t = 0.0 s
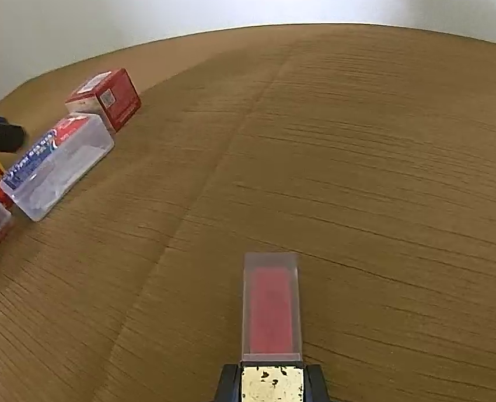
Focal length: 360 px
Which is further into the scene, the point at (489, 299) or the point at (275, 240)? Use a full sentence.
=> Of the point at (489, 299) and the point at (275, 240), the camera is farther from the point at (275, 240).
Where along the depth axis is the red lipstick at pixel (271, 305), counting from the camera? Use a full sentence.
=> The estimated depth of the red lipstick at pixel (271, 305) from the camera is 4.5 inches.
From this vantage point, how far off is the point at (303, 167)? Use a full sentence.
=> The camera is separated from the point at (303, 167) by 7.2 inches.
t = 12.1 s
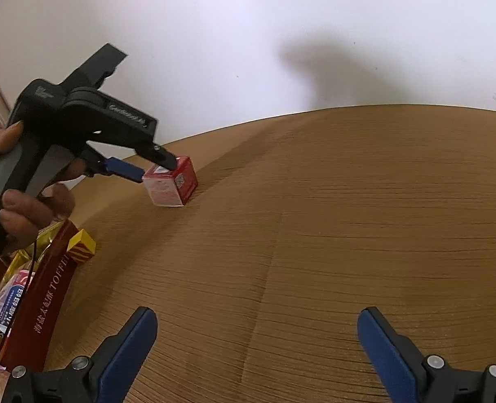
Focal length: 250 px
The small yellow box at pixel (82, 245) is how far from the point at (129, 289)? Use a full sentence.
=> A string stretched from the point at (129, 289) to the small yellow box at pixel (82, 245) would measure 4.6 inches.
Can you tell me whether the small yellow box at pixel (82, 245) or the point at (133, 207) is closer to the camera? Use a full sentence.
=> Out of the small yellow box at pixel (82, 245) and the point at (133, 207), closest to the camera is the small yellow box at pixel (82, 245).
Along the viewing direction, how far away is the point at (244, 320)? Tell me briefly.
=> The scene depth at the point at (244, 320) is 5.8 inches.
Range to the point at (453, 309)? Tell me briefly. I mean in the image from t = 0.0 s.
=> The scene depth at the point at (453, 309) is 4.4 inches.
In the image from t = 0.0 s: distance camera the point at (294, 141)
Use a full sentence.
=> Along the camera's viewing axis, the point at (294, 141) is 7.9 inches out.
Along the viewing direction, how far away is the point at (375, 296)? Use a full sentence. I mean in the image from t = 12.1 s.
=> Measured from the camera, the point at (375, 296) is 5.0 inches away.
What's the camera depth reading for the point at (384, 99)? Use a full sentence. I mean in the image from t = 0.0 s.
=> The point at (384, 99) lies at roughly 8.2 inches from the camera.
